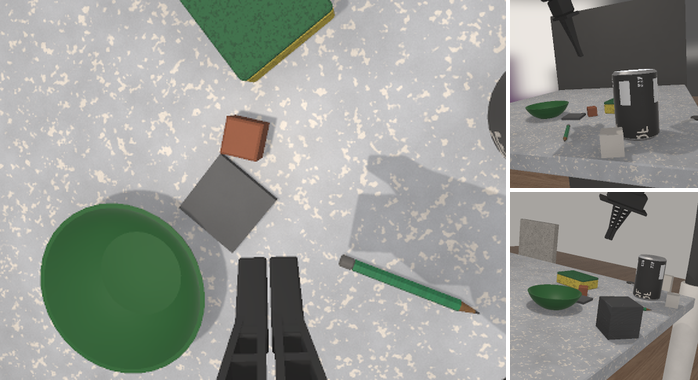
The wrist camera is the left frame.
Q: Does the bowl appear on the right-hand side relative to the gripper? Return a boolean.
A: False
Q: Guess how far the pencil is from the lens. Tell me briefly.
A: It's roughly 28.0 centimetres from the lens.
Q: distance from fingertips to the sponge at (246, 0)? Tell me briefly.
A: 16.1 centimetres, roughly.
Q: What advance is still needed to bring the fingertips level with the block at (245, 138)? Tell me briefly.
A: 13.1 centimetres more.
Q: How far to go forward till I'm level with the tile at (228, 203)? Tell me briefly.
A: Looks like 13.4 centimetres.
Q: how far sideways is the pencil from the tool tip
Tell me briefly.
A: I'd say 8.6 centimetres to the right.
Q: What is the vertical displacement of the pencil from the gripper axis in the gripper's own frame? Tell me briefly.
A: Approximately 10.3 centimetres down.
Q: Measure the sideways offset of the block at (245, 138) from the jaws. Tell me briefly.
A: It's 1.1 centimetres to the left.
